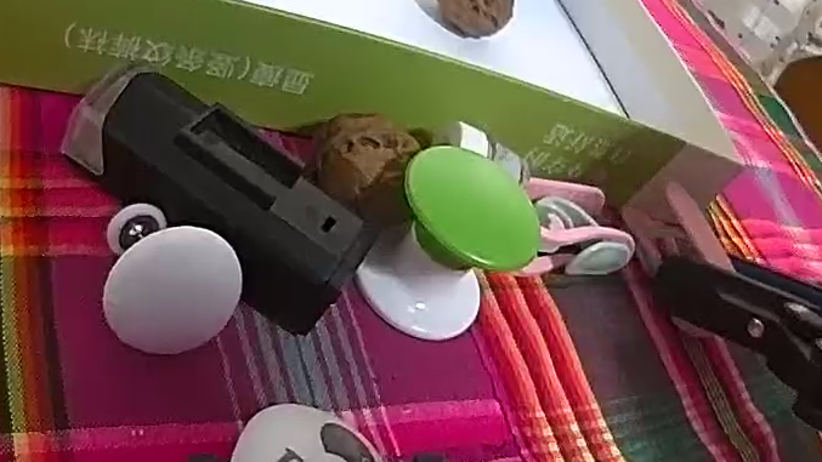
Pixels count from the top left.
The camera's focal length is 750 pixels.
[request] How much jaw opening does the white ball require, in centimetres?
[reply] 2.6 centimeters
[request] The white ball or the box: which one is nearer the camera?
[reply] the white ball
